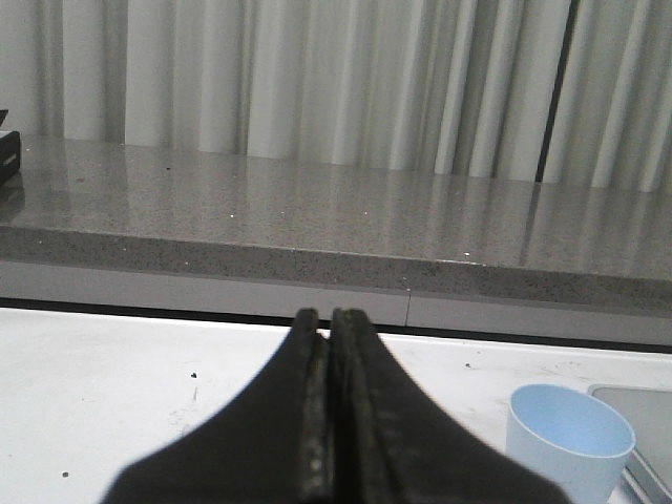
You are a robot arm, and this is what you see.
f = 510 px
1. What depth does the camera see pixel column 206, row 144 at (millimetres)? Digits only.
1137
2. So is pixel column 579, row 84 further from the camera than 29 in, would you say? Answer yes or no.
Yes.
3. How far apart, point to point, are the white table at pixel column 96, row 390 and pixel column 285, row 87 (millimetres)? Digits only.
823
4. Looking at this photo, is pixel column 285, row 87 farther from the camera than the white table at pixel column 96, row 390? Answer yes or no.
Yes.
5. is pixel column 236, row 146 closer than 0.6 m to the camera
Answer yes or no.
No.
